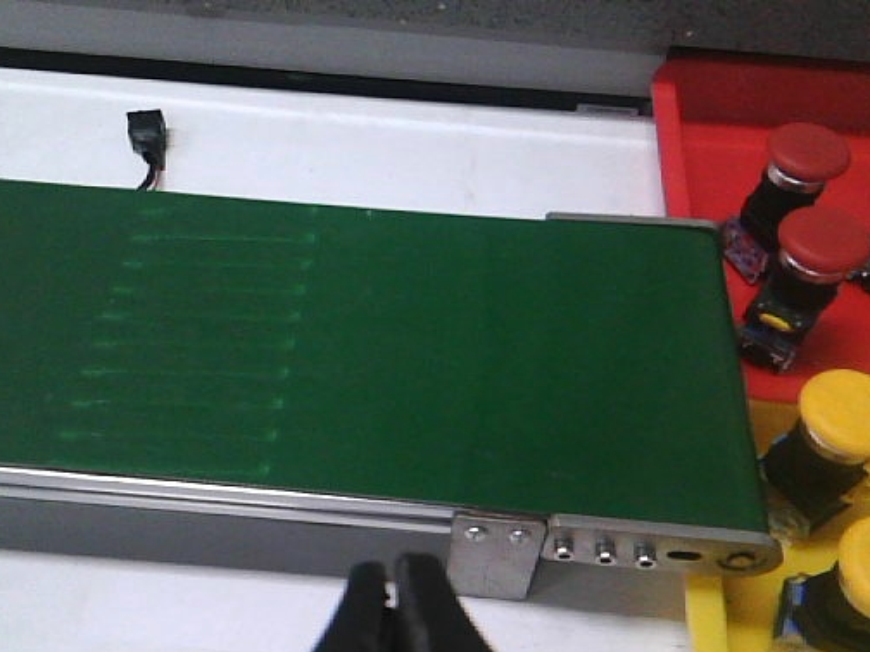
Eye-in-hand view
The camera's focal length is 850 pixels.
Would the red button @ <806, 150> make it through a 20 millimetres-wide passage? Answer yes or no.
No

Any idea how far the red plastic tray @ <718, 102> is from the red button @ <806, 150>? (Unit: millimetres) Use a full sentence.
The vector from the red plastic tray @ <718, 102> to the red button @ <806, 150> has a length of 131 millimetres.

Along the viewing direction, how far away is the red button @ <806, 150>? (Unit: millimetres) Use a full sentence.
From the lens, the red button @ <806, 150> is about 400 millimetres away.

